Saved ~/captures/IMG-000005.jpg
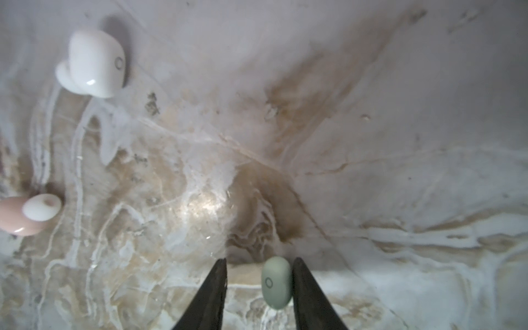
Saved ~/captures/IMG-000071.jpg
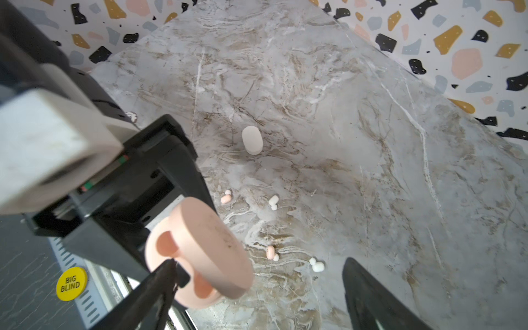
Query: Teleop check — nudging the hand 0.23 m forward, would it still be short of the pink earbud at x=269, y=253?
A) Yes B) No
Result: B) No
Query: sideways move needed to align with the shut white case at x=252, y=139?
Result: left: 0.013 m
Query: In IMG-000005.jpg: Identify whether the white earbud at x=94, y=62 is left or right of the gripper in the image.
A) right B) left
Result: B) left
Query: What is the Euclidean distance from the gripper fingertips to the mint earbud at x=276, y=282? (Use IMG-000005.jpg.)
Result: 0.011 m
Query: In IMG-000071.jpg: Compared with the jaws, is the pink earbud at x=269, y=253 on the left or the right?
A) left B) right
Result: B) right
